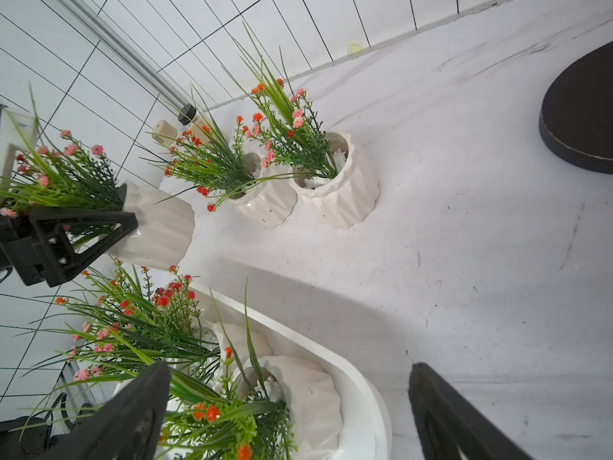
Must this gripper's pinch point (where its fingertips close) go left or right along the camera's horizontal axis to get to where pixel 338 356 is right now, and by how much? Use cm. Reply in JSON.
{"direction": "right", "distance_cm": 3.1}

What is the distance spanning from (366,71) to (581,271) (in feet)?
1.232

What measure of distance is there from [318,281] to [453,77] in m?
0.297

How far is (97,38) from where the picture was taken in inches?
24.60

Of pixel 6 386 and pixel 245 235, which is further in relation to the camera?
pixel 6 386

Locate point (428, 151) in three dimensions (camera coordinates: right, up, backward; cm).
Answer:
(14.5, 8.7, -32.0)

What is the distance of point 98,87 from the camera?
638mm

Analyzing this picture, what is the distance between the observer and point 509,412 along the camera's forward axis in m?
0.200

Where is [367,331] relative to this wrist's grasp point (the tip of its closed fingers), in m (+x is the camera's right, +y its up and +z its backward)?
(0.068, -0.048, -0.178)

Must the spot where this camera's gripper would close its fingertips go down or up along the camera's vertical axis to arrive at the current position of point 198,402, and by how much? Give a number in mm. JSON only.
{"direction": "down", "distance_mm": 58}

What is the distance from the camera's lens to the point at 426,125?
335mm

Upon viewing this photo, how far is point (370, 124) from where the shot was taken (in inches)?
15.21

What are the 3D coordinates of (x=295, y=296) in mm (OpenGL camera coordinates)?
(-16, -81, -336)

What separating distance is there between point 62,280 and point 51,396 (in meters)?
0.632

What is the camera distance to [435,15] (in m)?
0.403

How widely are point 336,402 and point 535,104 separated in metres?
0.342

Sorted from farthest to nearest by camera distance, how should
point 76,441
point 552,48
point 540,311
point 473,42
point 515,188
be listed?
point 473,42 → point 552,48 → point 515,188 → point 540,311 → point 76,441

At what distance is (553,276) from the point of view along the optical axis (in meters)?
0.218

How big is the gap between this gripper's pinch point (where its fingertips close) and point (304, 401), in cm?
14.0

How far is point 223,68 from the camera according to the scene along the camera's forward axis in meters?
0.627

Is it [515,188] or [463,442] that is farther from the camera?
[515,188]

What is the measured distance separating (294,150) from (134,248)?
19.3cm

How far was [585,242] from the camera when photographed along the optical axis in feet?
0.712

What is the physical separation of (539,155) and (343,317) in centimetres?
23.8

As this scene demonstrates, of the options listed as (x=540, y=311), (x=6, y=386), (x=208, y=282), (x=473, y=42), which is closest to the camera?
(x=540, y=311)

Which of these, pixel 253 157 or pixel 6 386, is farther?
pixel 6 386

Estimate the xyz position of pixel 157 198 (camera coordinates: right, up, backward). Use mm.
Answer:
(-167, 33, -275)
